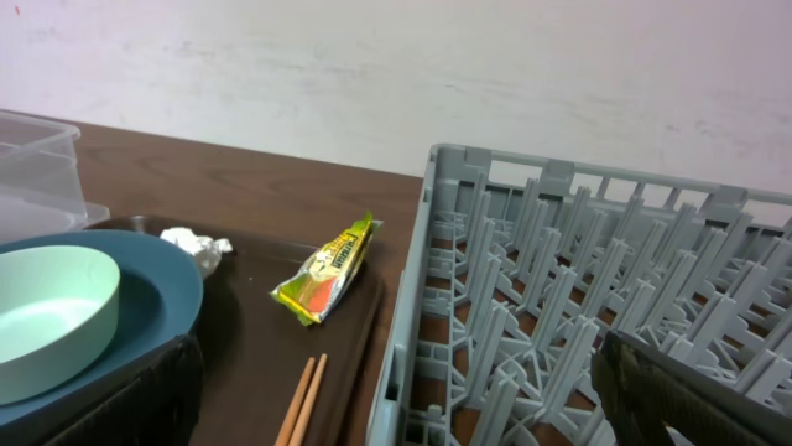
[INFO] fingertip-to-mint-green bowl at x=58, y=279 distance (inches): 13
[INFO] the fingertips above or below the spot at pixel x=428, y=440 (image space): above
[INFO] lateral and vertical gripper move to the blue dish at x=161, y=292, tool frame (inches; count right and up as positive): [-7, -4]
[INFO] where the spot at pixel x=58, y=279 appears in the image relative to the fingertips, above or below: above
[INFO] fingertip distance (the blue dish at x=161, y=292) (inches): 11
